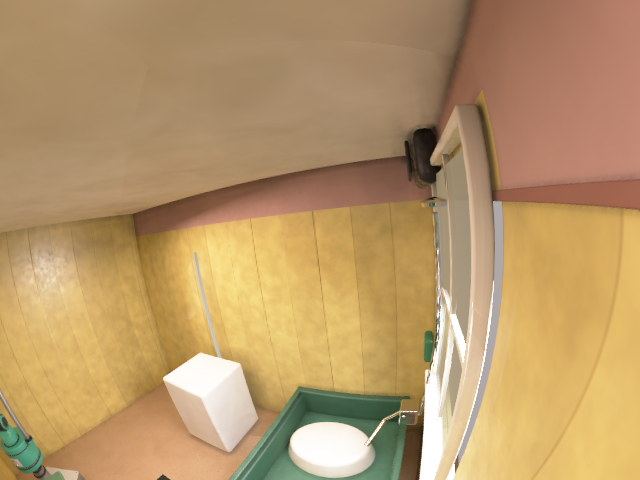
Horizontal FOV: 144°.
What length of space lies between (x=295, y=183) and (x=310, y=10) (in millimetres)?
1726

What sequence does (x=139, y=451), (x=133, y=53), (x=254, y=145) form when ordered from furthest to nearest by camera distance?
(x=139, y=451) → (x=254, y=145) → (x=133, y=53)

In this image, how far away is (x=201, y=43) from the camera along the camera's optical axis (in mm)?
319

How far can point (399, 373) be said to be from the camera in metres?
1.939

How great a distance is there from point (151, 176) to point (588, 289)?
1666mm

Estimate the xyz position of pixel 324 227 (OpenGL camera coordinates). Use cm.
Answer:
(3.5, 9.7, -197.5)

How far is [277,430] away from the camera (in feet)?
5.691

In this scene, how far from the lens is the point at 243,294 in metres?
2.363

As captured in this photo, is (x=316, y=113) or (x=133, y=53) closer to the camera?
(x=133, y=53)

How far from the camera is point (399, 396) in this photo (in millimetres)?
1955

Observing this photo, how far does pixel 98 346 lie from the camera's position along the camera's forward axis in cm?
215.6

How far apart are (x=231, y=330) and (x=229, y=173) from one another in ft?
5.630

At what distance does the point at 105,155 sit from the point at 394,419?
9.288 ft

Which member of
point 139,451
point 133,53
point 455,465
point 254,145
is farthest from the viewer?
point 139,451

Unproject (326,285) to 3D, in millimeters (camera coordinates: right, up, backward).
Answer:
(53, -370, -2045)

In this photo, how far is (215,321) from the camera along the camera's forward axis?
257.9 cm

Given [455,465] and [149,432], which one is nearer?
[455,465]

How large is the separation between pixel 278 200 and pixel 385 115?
4.500ft

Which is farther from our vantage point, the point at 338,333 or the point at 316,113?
the point at 338,333

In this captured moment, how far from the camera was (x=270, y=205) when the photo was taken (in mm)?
2110

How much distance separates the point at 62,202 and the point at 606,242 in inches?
88.06

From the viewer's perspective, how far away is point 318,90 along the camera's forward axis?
0.607m

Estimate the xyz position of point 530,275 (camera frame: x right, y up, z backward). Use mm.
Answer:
(292, -49, -265)
